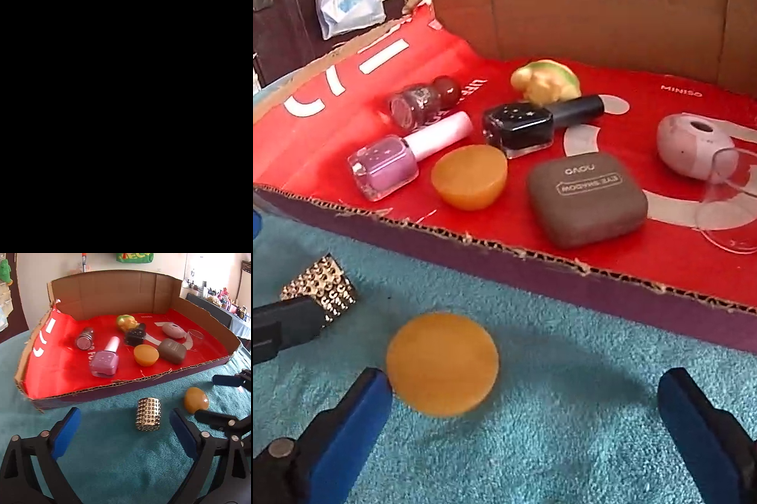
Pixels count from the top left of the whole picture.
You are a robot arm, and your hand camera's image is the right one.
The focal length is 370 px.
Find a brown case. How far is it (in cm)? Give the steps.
Position in the image: (587, 199)
Opposite edges: (533, 211), (638, 184)
Span in pixels = √((638 - 533)² + (211 - 184)²) = 108 px
Real span ≈ 4.8 cm
Distance from the camera = focal length × real span / span in pixels = 370 × 4.8 / 108 = 16.4 cm
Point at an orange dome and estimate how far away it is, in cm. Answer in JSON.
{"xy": [443, 364], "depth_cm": 11.5}
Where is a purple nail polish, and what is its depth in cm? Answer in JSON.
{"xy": [387, 164], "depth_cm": 18.5}
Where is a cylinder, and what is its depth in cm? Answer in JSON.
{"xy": [324, 291], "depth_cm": 13.7}
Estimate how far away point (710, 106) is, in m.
0.241
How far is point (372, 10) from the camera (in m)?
0.745
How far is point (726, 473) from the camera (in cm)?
6.2
